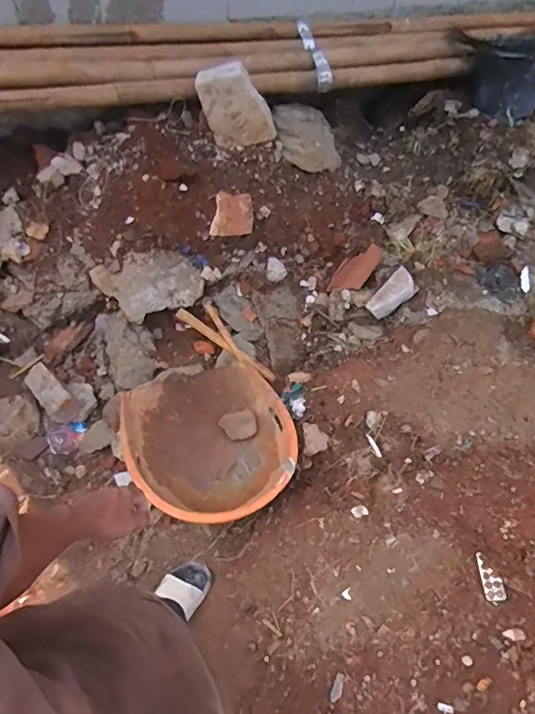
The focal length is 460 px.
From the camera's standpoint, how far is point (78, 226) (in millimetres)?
1345

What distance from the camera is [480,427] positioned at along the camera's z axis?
1.163 meters

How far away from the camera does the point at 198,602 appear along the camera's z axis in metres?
1.152

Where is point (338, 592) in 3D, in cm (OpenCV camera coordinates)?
(16.9, 55.9, 110.6)

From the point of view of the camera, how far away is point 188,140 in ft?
4.411

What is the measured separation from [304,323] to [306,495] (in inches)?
19.92

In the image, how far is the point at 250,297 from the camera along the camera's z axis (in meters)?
1.393

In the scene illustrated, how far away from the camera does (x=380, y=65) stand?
1.514m

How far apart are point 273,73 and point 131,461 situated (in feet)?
3.920

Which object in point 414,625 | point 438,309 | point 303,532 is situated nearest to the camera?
point 414,625

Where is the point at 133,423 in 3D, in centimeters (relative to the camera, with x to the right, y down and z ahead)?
(-35.3, 17.4, 122.1)

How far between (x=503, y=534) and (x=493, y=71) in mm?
1407

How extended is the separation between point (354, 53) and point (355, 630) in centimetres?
166.4

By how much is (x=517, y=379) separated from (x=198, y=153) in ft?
3.498

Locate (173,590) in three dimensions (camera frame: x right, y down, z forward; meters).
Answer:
(-0.227, 0.562, 1.120)

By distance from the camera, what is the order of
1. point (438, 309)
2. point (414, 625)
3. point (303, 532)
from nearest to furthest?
point (414, 625), point (303, 532), point (438, 309)

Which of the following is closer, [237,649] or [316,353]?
[237,649]

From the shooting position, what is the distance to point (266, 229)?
1393 millimetres

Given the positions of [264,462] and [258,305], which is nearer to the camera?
[264,462]

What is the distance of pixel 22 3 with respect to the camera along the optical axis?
3.995 ft

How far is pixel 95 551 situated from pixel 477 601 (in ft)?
3.039

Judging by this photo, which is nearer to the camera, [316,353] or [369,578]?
[369,578]

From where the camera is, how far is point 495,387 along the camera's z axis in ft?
3.968
